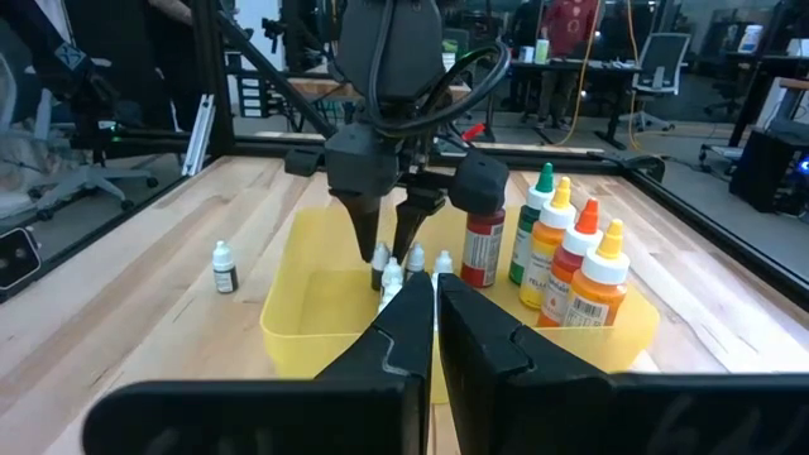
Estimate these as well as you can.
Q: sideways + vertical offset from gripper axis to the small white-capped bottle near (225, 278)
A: left by 6.7 inches, down by 4.7 inches
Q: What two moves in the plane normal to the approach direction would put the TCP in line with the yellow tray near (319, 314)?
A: left by 3.2 inches, down by 5.6 inches
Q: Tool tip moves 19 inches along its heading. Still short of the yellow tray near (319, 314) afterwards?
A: no
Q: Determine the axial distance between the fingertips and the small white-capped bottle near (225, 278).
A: about 9.2 inches
